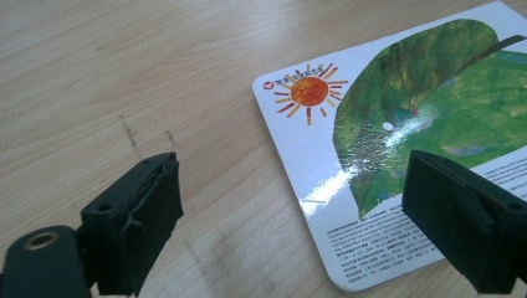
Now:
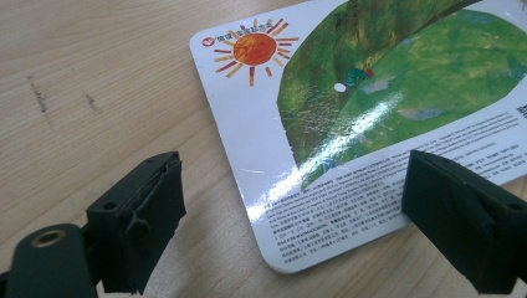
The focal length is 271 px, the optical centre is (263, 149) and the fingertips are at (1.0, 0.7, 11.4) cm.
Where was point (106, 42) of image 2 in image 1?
[179, 85]
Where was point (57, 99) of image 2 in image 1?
[143, 135]
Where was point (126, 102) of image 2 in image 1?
[199, 137]
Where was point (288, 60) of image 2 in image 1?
[340, 101]
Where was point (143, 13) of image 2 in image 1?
[208, 57]
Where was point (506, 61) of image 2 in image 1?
out of view
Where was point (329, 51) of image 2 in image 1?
[376, 93]
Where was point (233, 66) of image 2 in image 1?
[291, 107]
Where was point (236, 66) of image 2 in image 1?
[295, 107]
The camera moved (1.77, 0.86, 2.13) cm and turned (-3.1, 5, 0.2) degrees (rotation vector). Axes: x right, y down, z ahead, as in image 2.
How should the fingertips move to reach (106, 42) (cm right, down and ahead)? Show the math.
Match in image 1: (179, 85)
Lens distortion: small
Corrected for the turn = (179, 85) rotated by (3.1, -5, -0.2) degrees = (151, 67)
Parallax in x = 151 − 106 = 45 px
Pixels from centre = 151 − 263 = -112 px
Depth = (focal length × move right − pixels from centre × move ahead) ÷ parallax = (271 × 1.77 − (-112) × 2.13) ÷ 45 = (479.67 − (-238.56)) ÷ 45 = 718.23 ÷ 45 = 16.0 cm
Right of the camera ≈ -9.4 cm
Down from the camera ≈ -6.4 cm
From the fingertips = (right, down, depth) − fingertips = (-9.4, -6.4, 16.0) − (1.0, 0.7, 11.4) = (-10.4, -7.1, 4.6) cm
Between the fingers? no
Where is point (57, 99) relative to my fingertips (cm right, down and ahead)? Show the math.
Match in image 1: (143, 135)
Lens distortion: small
Corrected for the turn = (143, 135) rotated by (3.1, -5, -0.2) degrees = (113, 120)
Parallax in x = 113 − 57 = 56 px
Pixels from centre = 113 − 263 = -150 px
Depth = (focal length × move right − pixels from centre × move ahead) ÷ parallax = (271 × 1.77 − (-150) × 2.13) ÷ 56 = (479.67 − (-319.5)) ÷ 56 = 799.17 ÷ 56 = 14.3 cm
Right of the camera = (x − centre x) × depth ÷ focal length = (57 − 263) × 14.3 ÷ 271 = -10.9 cm
Down from the camera = (y − centre y) × depth ÷ focal length = (99 − 149) × 14.3 ÷ 271 = -2.6 cm
From the fingertips = (right, down, depth) − fingertips = (-10.9, -2.6, 14.3) − (1.0, 0.7, 11.4) = (-11.9, -3.3, 2.9) cm
Between the fingers? no
